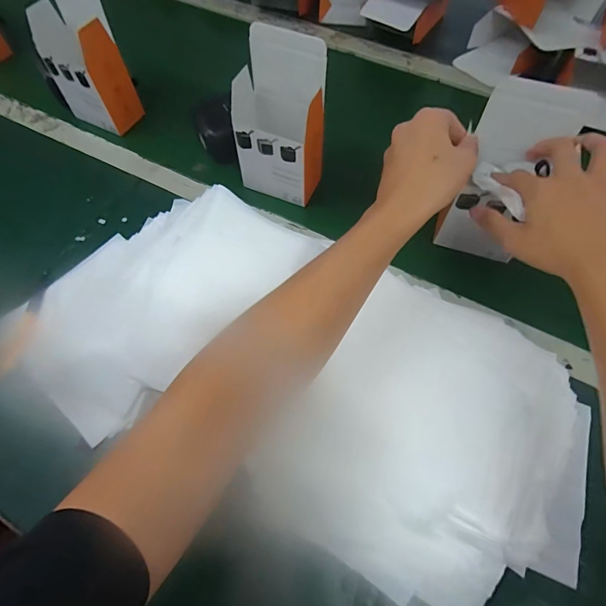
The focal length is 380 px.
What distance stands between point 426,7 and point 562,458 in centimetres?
72.3

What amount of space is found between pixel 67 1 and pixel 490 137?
2.347ft

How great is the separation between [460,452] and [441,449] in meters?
0.018

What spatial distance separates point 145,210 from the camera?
52.8 cm

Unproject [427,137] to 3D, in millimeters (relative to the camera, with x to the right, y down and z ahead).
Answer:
(111, -147, 340)

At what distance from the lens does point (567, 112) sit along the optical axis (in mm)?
654

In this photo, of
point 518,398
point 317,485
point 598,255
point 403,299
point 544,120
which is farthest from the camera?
point 544,120

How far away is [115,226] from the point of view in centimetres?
52.2

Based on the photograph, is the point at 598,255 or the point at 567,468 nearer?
the point at 598,255

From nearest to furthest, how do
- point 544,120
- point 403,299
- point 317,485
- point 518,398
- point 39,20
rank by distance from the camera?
point 317,485, point 518,398, point 403,299, point 39,20, point 544,120

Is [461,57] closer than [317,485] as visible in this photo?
No

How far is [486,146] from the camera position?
742 mm

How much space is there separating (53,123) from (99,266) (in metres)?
0.329

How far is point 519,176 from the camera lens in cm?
38.6

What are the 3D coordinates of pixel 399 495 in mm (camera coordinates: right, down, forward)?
(89, 177, 351)

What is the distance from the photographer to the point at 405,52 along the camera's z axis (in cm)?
71.8

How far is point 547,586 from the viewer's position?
467mm

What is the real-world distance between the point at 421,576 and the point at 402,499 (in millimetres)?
60

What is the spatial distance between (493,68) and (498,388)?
24.18 inches

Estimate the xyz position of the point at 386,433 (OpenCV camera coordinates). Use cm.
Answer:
(8.3, 13.0, 38.1)

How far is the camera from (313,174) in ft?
1.709

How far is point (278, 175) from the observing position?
508mm

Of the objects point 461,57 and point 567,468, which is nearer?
point 567,468
